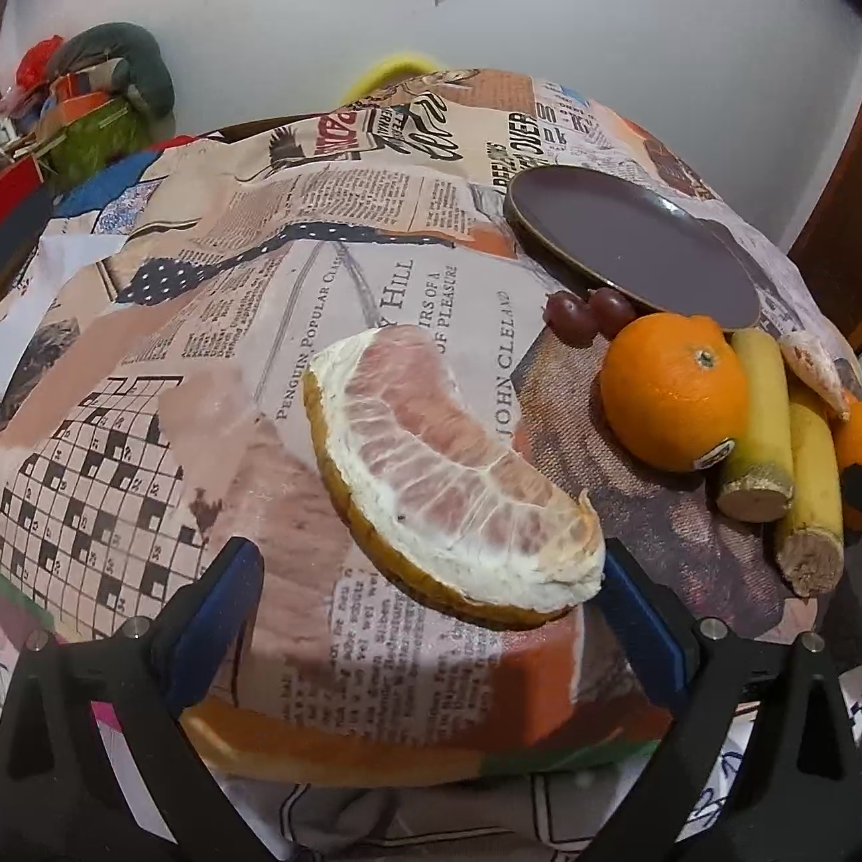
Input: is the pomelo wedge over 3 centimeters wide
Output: Yes
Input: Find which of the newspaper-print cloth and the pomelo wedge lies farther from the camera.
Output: The newspaper-print cloth
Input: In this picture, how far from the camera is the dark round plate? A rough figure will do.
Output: 25 centimeters
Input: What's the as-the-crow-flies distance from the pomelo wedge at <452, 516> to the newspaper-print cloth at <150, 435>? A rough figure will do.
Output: 12 centimeters
